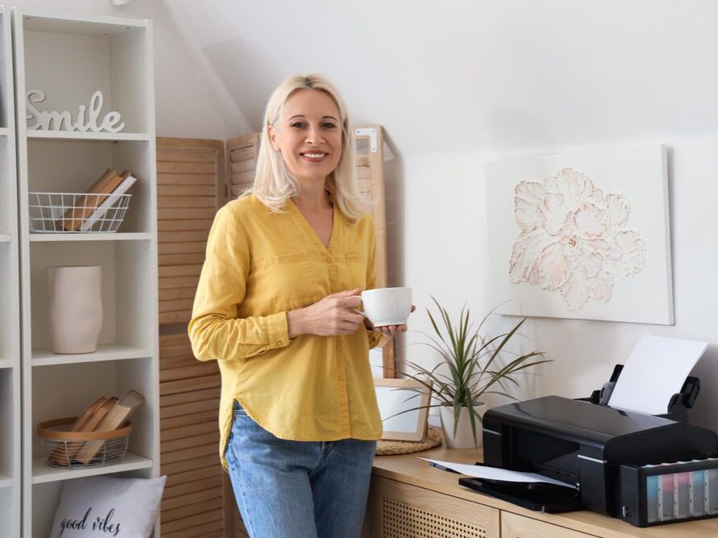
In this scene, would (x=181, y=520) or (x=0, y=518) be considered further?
(x=181, y=520)

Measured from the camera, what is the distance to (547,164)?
2538mm

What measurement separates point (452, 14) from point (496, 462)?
1.22 meters

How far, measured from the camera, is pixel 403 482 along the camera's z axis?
2.37m

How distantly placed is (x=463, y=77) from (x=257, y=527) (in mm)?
1395

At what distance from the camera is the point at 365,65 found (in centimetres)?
288

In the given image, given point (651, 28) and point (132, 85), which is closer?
point (651, 28)

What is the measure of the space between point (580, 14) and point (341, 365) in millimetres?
1032

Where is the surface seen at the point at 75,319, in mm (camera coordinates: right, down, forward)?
(-864, 153, 2713)

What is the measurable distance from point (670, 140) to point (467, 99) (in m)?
0.64

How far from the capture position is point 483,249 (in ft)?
9.11

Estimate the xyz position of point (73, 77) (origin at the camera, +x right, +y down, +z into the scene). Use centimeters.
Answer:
(-94, -63, 294)

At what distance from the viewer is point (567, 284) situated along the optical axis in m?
2.51

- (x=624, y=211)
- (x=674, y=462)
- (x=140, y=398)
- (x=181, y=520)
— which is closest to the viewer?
(x=674, y=462)

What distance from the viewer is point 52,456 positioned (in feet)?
8.97

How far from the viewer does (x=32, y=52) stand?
2.87m

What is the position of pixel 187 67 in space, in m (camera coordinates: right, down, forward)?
(-0.66, -0.77, 3.41)

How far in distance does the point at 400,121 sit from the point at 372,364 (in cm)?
86

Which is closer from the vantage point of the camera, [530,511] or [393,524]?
[530,511]

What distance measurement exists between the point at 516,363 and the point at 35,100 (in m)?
1.65

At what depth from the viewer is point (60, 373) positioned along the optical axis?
9.68ft

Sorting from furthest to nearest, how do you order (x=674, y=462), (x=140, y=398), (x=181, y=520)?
(x=181, y=520), (x=140, y=398), (x=674, y=462)

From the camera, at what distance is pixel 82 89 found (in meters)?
2.96
